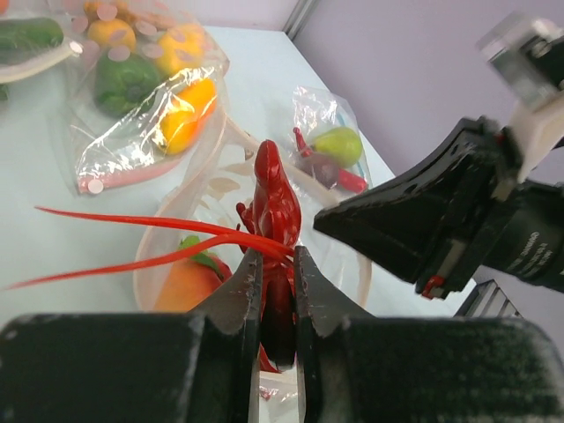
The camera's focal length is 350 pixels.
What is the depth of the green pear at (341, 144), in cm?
61.0
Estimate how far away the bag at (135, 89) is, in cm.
44.1
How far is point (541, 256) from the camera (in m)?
0.183
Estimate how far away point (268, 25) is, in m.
0.775
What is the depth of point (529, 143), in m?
0.163
